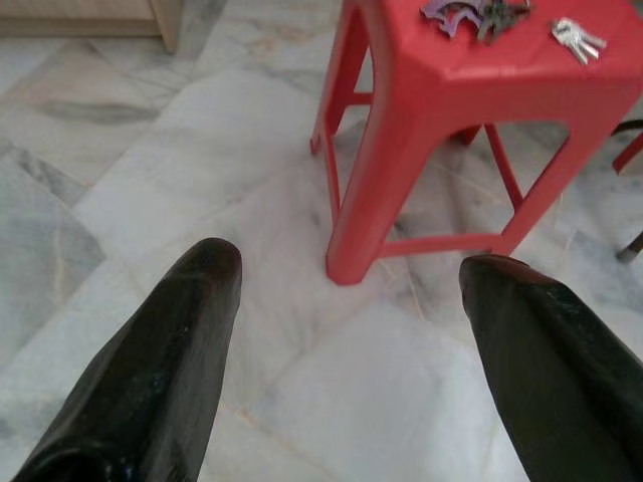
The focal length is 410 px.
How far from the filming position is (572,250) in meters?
0.791

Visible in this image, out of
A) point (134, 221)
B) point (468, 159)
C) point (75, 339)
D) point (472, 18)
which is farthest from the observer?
point (468, 159)

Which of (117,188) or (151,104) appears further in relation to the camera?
(151,104)

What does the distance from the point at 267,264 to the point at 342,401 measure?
0.262 meters

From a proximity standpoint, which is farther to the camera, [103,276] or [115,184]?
[115,184]

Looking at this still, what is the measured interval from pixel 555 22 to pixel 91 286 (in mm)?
750

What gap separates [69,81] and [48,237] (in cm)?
37.2

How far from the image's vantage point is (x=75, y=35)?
0.906 meters

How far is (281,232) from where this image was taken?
2.511 feet

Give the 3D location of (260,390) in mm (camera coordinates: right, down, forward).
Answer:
(-98, 230, 640)

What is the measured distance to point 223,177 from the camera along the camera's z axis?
813 mm

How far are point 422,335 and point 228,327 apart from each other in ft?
2.122

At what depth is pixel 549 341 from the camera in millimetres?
65

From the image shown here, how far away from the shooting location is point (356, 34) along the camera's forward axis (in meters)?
0.561

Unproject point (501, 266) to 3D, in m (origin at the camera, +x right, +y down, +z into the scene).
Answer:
(0.038, 0.005, 0.087)

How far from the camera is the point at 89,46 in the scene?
921mm

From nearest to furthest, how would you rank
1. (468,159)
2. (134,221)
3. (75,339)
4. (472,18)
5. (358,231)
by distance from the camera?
(472,18) → (358,231) → (75,339) → (134,221) → (468,159)

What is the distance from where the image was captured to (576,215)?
2.706 feet

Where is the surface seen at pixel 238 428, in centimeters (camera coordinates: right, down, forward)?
(-12.7, 27.9, 61.5)

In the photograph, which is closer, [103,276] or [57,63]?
[103,276]

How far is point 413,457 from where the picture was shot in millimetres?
618

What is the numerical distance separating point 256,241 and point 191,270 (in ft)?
2.241

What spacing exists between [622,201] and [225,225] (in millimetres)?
813
